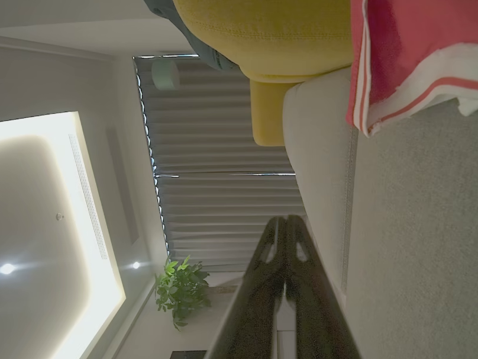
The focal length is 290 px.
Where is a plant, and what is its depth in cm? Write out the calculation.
Location: (181, 284)
Opposite edges: (158, 306), (202, 271)
Span in the image = √((202 − 158)² + (306 − 271)²) = 56 px
Real span ≈ 69.0 cm
Depth = focal length × real span ÷ span in the image = 290 × 69.0 ÷ 56 = 357.3 cm
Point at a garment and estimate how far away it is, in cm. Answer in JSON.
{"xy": [160, 2], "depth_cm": 98.8}
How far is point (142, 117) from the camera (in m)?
3.56
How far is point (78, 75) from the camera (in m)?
2.80
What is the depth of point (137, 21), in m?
1.66
